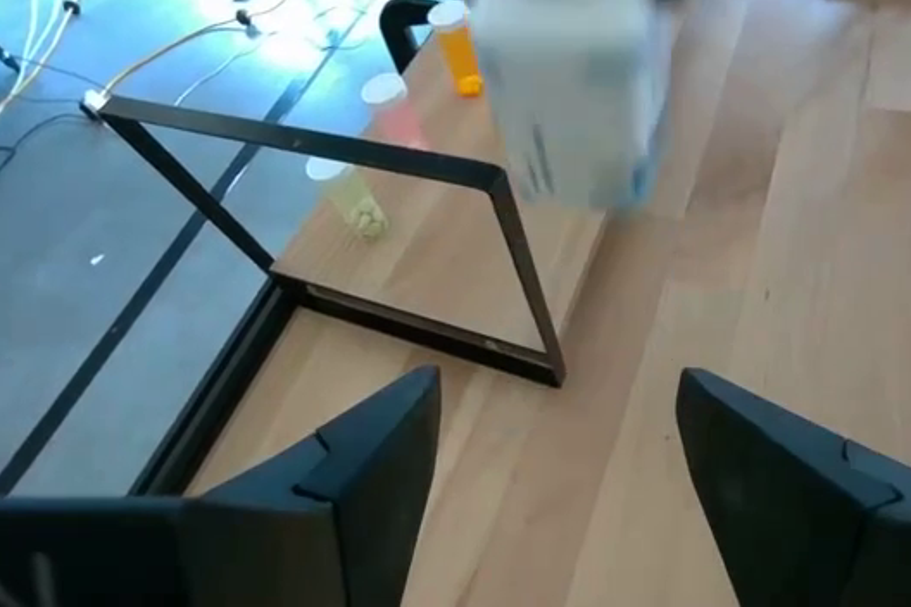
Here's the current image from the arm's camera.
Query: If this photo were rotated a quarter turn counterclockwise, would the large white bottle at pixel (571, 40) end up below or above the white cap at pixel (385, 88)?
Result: above
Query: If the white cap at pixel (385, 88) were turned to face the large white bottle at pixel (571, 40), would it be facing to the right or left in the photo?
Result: right
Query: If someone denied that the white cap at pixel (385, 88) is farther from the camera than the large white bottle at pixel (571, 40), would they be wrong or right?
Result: wrong
